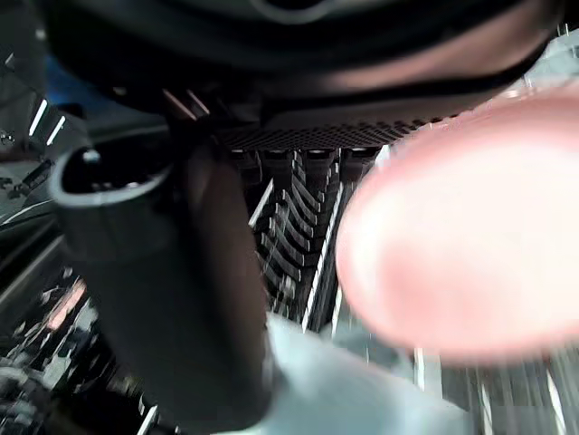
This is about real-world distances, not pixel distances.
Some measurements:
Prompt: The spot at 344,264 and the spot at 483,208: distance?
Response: 12.1 centimetres.

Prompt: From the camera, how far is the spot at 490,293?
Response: 18.3 centimetres.

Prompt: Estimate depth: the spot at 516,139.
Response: 18.7 centimetres.

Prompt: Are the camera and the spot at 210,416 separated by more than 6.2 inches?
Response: No.

